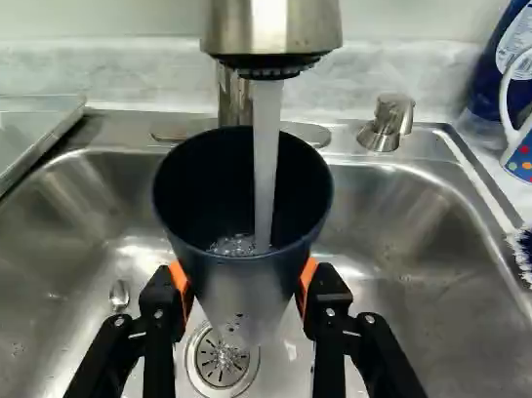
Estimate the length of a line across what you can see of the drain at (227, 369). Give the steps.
Physical size ≈ 10.7 cm
Edge pixels: (186, 349), (251, 381)
Apparent size = √((251 - 186)² + (381 - 349)²) = 72 px
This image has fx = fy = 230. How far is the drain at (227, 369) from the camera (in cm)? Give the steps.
Depth = focal length × physical size / apparent size = 230 × 10.7 / 72 = 34.2 cm
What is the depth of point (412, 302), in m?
0.320
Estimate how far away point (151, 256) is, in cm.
44.5
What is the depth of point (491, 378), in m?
0.197
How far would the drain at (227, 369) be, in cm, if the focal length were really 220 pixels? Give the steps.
Depth = focal length × physical size / apparent size = 220 × 10.7 / 72 = 32.7 cm
